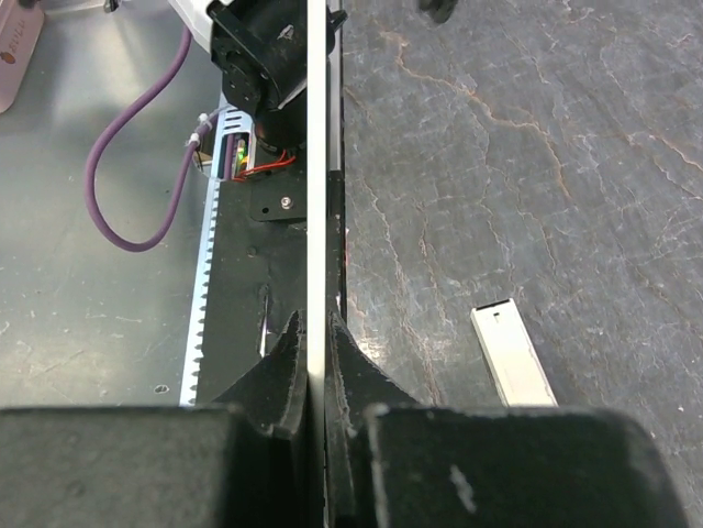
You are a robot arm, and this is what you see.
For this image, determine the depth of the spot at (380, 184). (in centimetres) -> 42.5
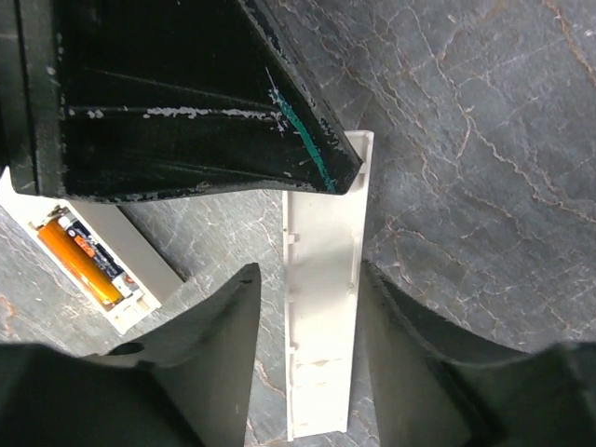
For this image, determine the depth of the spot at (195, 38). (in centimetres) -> 8.1
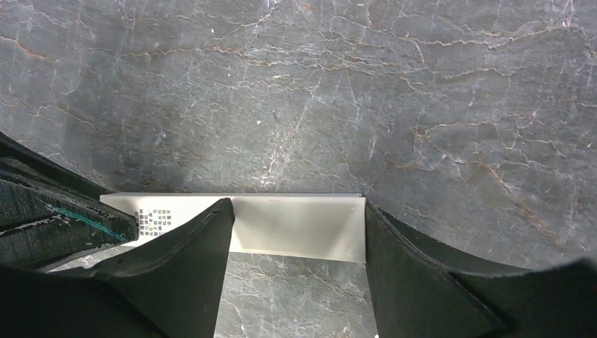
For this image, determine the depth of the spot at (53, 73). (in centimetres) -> 20.7
